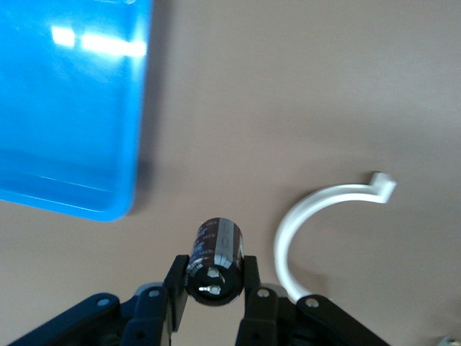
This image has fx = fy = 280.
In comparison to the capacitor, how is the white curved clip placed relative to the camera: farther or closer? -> farther
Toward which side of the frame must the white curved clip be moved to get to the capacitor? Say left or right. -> left
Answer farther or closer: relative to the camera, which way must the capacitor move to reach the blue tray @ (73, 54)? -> farther
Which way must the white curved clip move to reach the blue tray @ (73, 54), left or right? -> left
